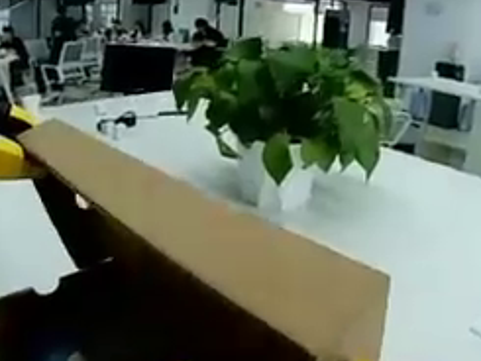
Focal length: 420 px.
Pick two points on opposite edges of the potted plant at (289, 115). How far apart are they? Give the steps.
Real span ≈ 26.1 cm
Edges: (233, 157), (356, 67)
Span in pixels = √((356 - 233)² + (157 - 67)²) = 152 px
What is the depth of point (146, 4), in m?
5.986
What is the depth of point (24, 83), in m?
4.663
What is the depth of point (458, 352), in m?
0.409
